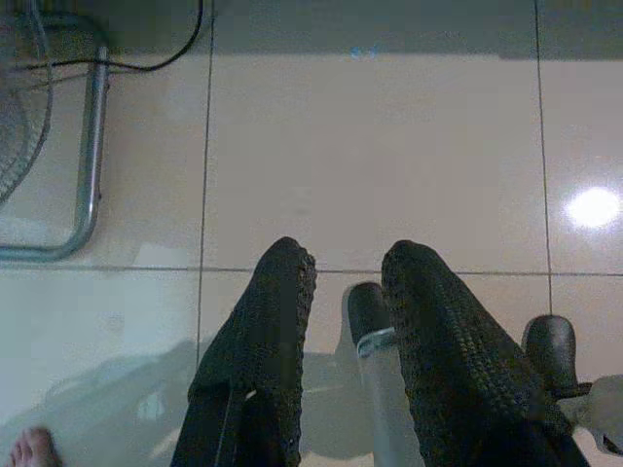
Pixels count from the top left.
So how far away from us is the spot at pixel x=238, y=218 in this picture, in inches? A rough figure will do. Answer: Around 27in.
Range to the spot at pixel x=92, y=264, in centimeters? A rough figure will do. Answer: Around 67cm.
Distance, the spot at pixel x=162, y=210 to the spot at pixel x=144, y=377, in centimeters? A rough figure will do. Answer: Around 28cm.
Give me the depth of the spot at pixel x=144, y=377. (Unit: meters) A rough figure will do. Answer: Around 0.66m.
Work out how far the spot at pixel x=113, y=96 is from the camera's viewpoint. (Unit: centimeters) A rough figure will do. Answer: Around 69cm.
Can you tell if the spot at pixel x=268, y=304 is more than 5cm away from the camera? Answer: Yes.
